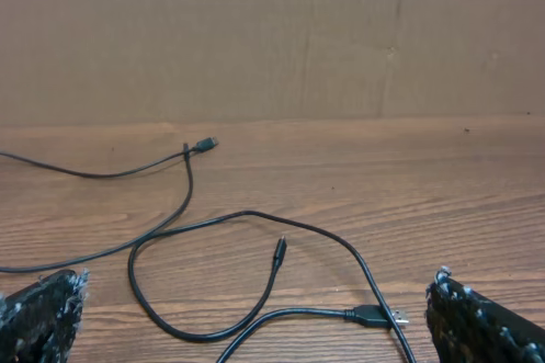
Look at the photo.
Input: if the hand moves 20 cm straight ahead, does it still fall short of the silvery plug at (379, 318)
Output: no
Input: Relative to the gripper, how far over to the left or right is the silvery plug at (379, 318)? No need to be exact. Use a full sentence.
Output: Measured sideways from the fingers, the position of the silvery plug at (379, 318) is 9 cm to the right.
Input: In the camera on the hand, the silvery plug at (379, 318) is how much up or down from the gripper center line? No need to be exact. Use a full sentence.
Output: For the arm to point straight at the silvery plug at (379, 318), its up/down shift in the gripper's own frame is 16 cm down.
